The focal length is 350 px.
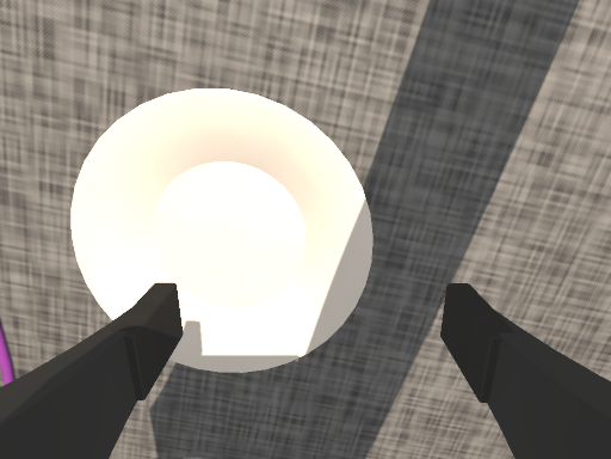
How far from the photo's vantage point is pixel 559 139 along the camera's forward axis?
163 millimetres

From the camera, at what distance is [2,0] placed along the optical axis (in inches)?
5.79

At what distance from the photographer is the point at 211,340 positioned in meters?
0.18

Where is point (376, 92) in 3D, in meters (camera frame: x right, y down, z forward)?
(0.032, -0.062, 0.157)

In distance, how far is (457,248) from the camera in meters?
0.18

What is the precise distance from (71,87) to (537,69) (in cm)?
21.1

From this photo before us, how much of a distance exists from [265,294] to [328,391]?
7.7 centimetres

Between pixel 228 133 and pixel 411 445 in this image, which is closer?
pixel 228 133

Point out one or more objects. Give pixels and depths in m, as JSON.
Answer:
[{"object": "plate", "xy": [224, 226], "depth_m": 0.173}]

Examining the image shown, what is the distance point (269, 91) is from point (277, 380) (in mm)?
161

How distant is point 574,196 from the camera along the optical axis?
0.564 ft

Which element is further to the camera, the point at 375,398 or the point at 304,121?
the point at 375,398

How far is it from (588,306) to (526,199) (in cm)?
7.6

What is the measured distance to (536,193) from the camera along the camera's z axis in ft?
0.56

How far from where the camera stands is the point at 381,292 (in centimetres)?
18.9

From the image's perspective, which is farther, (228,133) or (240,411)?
(240,411)

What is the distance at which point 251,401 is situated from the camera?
0.21 metres

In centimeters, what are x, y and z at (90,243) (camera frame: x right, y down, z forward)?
(-10.2, 0.7, 16.4)
